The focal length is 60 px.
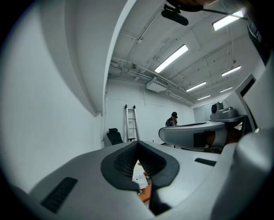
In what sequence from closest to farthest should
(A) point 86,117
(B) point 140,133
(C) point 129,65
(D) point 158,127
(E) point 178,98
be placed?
(A) point 86,117 → (C) point 129,65 → (B) point 140,133 → (D) point 158,127 → (E) point 178,98

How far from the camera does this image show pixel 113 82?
2584mm

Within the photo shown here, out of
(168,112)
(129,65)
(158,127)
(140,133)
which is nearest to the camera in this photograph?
(129,65)

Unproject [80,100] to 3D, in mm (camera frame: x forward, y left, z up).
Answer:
(412, 456, 77)

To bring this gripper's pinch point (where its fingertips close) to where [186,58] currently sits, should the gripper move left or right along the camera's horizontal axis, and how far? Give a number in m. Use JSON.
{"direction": "right", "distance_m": 2.041}

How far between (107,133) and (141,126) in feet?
4.626

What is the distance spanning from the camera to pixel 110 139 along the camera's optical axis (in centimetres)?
171.6

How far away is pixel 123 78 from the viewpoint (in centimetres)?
279.0

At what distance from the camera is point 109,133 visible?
186.1cm

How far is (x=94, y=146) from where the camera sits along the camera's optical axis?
109.5 centimetres

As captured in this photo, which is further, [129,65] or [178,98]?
[178,98]

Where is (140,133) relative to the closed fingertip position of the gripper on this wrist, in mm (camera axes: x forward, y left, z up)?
(2557, -125, -927)

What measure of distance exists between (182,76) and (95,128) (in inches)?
180.74

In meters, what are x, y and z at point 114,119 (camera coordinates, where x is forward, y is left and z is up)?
(2.275, 0.826, -0.352)

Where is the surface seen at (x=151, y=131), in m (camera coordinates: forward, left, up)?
(2.964, -0.661, -1.035)

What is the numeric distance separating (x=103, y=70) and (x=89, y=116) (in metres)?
0.708

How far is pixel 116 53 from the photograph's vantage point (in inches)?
60.90

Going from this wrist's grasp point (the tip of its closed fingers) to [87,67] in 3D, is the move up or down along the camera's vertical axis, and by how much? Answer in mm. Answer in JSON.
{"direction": "up", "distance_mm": 315}

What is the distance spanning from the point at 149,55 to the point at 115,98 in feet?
6.717

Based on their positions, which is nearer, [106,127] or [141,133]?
[106,127]

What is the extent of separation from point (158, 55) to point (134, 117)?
2436 mm

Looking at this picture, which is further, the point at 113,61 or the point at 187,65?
the point at 187,65

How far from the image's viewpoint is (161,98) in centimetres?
398.3

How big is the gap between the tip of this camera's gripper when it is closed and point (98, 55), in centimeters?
40.9

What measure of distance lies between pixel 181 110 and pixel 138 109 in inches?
176.98

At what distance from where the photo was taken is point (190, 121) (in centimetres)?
579.9

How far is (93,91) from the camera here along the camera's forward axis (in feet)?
1.886
